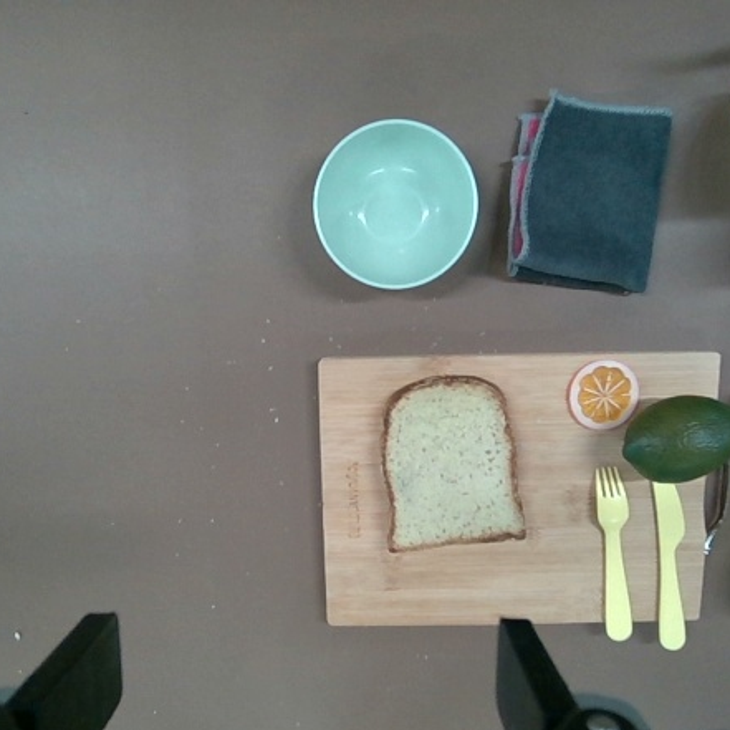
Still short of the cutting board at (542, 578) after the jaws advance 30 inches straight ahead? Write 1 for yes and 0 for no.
0
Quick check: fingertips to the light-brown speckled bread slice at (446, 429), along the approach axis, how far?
37 centimetres
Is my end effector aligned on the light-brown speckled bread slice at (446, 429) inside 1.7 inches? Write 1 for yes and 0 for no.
0
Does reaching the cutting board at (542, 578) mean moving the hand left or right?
right
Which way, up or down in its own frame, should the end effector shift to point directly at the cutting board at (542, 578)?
down
